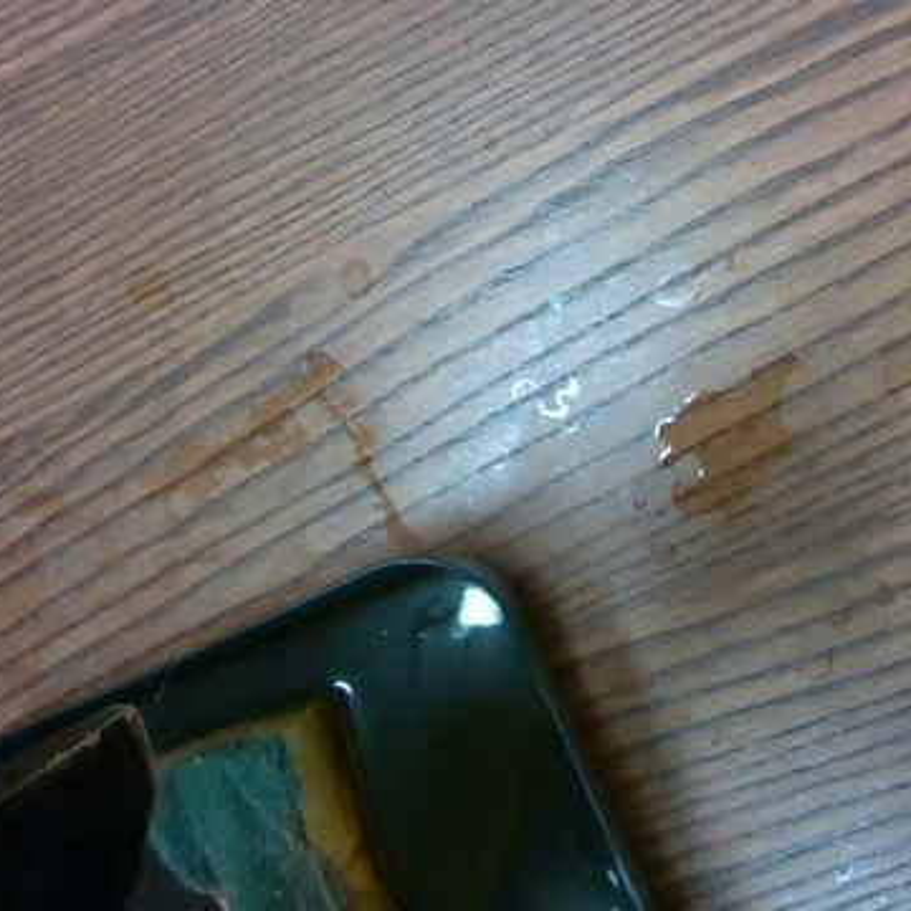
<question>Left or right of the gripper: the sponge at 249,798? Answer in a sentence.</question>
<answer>For the sponge at 249,798, it's left.</answer>
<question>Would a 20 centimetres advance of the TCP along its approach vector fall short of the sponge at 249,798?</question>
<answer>no</answer>
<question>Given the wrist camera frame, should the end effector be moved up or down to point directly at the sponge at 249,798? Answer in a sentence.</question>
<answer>Nudge it down.</answer>
